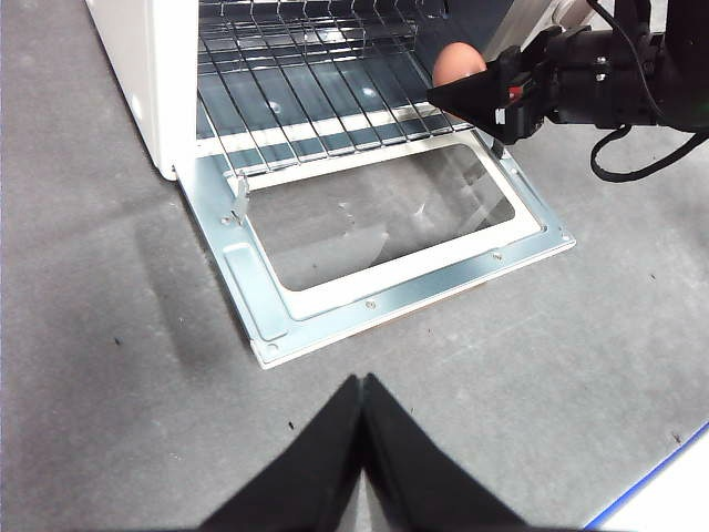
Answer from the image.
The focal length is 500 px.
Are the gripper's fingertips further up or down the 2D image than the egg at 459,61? Down.
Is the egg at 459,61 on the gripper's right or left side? Right.
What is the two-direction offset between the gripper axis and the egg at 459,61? Right 7.7 cm, up 8.3 cm.
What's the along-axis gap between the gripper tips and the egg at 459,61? About 33.6 cm.
